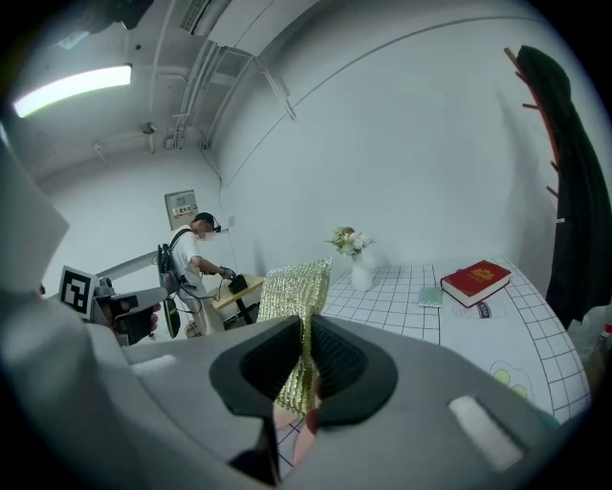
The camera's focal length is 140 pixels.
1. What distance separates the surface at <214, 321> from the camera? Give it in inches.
47.7 in or so.
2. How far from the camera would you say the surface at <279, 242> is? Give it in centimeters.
Depth: 152.4 cm.
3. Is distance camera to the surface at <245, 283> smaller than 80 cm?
no
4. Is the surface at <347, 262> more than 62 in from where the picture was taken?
no
